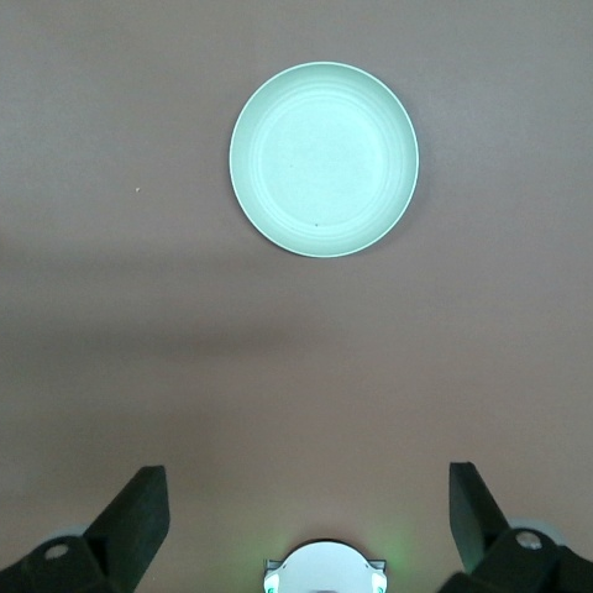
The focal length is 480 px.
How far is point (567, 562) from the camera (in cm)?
10.1
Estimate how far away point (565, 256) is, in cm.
62.2
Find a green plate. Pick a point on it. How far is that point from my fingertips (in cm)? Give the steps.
Where the fingertips would meet: pixel (308, 472), depth: about 16.4 cm
Green plate: pixel (324, 161), depth: about 59.0 cm
Forward = object depth - fingertip depth = 59.0 - 16.4 = 42.6 cm
Right of the fingertips: about -0.9 cm
Down from the fingertips: about -22.9 cm
Straight-line distance = sqrt(forward^2 + right^2 + down^2) = sqrt(42.6^2 + (-0.9)^2 + (-22.9)^2) = 48.4 cm
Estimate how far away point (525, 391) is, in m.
0.665
